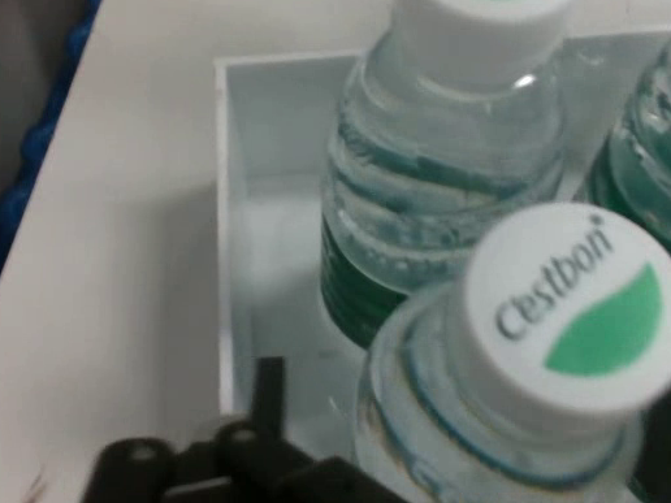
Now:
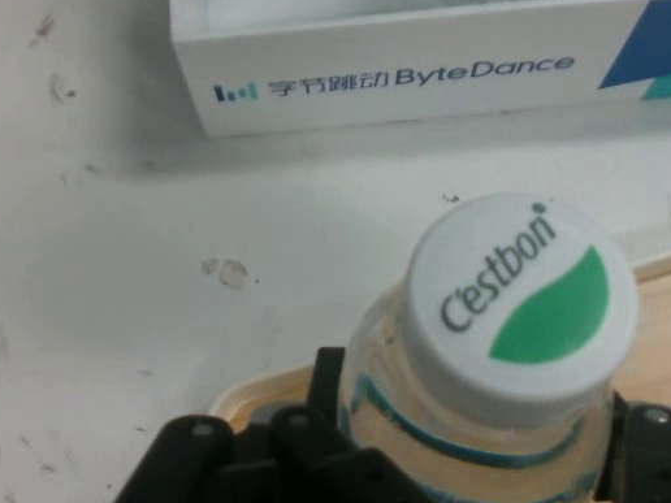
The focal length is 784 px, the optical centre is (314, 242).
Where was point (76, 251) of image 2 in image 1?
out of view
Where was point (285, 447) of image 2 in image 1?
on the gripper
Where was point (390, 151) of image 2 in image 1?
out of view
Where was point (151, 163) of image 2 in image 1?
out of view
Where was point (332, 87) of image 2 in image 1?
out of view
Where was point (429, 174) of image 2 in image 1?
out of view
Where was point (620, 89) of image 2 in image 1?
out of view
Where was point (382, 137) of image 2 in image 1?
out of view
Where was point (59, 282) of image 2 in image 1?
out of view
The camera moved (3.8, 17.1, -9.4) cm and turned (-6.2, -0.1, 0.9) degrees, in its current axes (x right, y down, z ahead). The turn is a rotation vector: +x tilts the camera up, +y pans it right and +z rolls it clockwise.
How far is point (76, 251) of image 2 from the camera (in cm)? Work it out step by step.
Same point in image 1: out of view, so can't triangulate
Estimated depth ≈ 35.4 cm
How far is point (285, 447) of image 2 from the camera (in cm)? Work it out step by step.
Same point in image 1: it moves with the camera, so can't triangulate
Estimated depth ≈ 12.5 cm
